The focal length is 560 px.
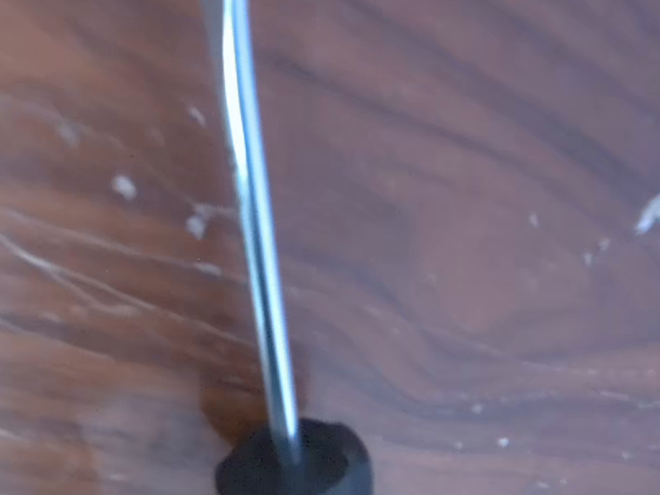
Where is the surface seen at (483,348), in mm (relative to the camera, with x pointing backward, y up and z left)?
(-131, -21, -31)

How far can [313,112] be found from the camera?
95 mm

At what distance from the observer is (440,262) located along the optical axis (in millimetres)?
118

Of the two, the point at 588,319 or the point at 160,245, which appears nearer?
the point at 160,245

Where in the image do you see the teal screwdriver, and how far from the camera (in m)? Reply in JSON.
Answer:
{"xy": [291, 492], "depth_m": 0.096}

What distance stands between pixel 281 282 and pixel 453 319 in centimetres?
4.1

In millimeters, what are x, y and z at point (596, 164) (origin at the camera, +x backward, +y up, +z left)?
(-128, 14, -50)

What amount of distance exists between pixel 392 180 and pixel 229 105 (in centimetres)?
3.5

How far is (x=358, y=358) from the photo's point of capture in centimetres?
11.5

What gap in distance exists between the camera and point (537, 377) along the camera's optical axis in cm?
14.2

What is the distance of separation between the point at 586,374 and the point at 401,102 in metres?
0.086

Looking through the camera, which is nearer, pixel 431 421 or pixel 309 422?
pixel 309 422

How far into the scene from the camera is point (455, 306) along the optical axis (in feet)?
0.403

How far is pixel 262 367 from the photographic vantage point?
0.323ft

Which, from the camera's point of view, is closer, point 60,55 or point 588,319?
point 60,55

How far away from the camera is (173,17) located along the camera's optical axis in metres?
0.080

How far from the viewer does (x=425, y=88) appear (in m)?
0.103

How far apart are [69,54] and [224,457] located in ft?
0.235
